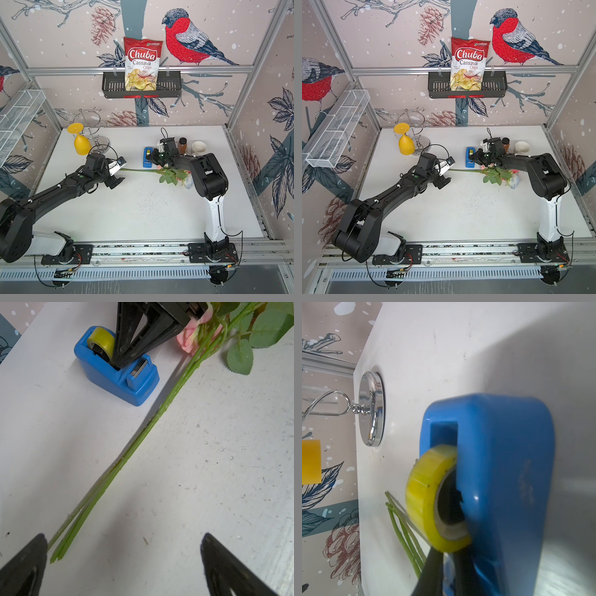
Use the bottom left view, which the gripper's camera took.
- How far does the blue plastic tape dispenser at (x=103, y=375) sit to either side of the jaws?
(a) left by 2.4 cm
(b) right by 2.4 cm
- (a)
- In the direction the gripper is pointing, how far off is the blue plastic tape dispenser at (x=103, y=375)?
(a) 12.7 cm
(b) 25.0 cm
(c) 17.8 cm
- (c)
